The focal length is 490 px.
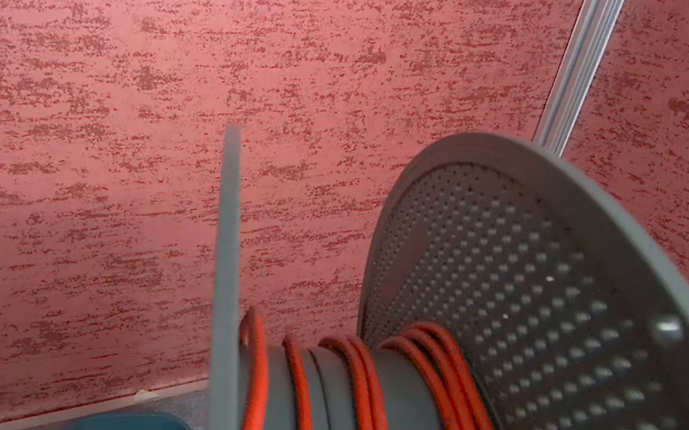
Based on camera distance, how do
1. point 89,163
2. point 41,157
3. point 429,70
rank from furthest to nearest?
point 429,70 > point 89,163 > point 41,157

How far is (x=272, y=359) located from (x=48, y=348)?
58.8 centimetres

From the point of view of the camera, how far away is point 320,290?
0.781m

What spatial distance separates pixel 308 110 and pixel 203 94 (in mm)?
140

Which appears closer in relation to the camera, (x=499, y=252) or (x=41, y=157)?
(x=499, y=252)

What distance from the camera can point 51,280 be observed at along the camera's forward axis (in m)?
0.527

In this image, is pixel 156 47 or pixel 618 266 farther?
pixel 156 47

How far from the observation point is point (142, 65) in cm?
46.7

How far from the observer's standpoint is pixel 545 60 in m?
0.801

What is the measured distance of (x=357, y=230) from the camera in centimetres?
75.7

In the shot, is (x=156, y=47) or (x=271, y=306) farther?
(x=271, y=306)

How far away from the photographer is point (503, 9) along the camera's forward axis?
707 mm

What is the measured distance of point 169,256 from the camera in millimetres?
602

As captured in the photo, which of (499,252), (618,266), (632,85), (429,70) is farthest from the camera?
(632,85)

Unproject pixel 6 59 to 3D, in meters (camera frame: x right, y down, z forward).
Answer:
(-0.315, -0.137, 0.394)

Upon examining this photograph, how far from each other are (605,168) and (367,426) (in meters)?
0.807

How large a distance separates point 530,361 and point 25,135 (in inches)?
19.36

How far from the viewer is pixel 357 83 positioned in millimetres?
628

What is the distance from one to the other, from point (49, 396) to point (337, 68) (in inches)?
21.93

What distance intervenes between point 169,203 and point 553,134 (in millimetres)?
611

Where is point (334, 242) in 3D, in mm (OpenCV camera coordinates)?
(-22, 36, 743)

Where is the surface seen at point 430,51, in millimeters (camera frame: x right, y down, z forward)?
(103, -200, 669)

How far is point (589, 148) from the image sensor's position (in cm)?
84.4
